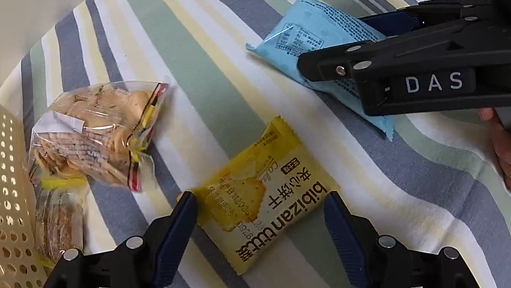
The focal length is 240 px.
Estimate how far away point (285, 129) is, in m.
0.126
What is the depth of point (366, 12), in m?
0.171
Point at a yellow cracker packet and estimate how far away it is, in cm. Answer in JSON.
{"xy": [273, 183], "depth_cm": 11.7}
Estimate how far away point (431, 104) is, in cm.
6.7
